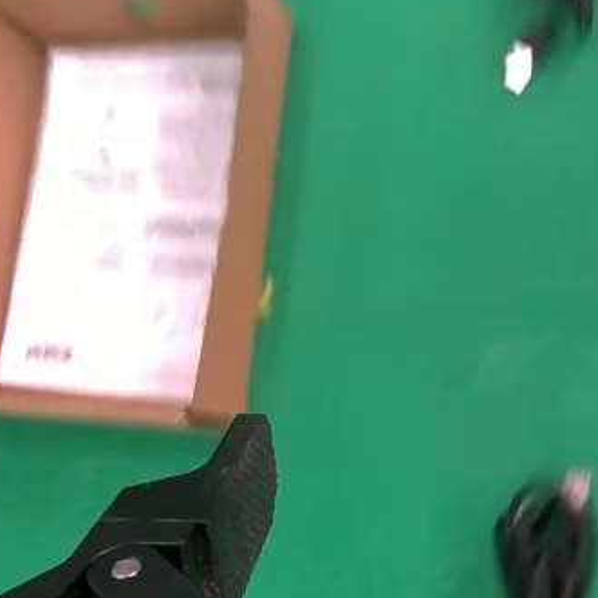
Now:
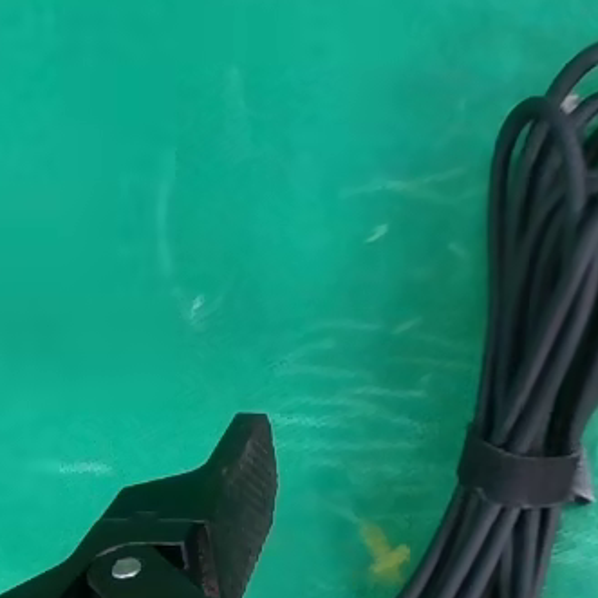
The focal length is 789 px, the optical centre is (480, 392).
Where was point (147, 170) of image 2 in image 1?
[324, 588]
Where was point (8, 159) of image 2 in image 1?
[257, 596]
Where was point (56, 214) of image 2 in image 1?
out of view
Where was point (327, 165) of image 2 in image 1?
[408, 568]
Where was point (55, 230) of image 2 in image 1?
out of view
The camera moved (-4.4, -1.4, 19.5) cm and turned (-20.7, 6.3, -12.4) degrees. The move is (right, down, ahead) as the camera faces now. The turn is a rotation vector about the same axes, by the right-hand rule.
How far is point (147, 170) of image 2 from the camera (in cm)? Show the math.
Same point in image 1: (324, 588)
Lens distortion: small
Without the rotation = (324, 588) rotated by (20.7, -6.3, 12.4) degrees = (226, 254)
Disparity in y = 254 - 170 = 84 px
Pixels from centre = 254 - 392 = -138 px
Depth = (focal length · move down - pixels from centre · move ahead) / disparity = (789 · (-1.4) - (-138) · 19.5) / 84 = (-1104.6 - (-2691)) / 84 = 1586.4 / 84 = 18.9 cm
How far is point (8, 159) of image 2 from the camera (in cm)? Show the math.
Same point in image 1: (257, 596)
Lens distortion: too large to triangulate
Depth by eye ≈ 19.1 cm
